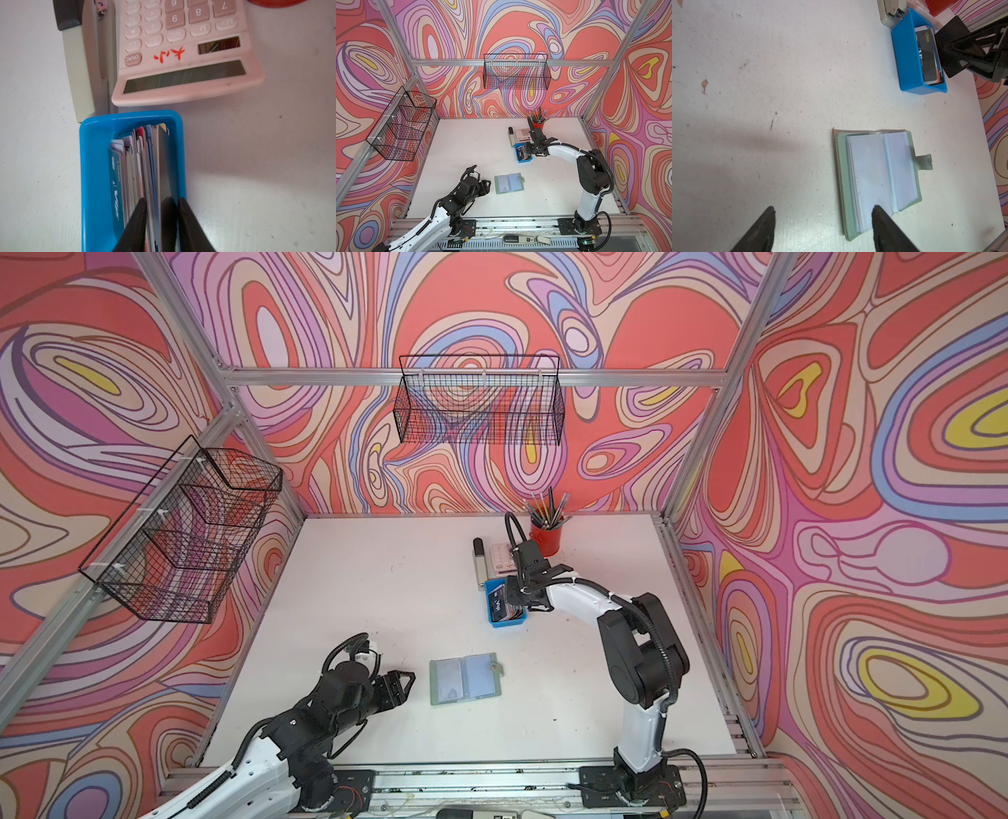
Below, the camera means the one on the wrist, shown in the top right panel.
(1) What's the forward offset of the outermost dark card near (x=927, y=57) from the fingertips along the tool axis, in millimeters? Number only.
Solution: 215
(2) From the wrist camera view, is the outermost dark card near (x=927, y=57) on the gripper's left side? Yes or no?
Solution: no
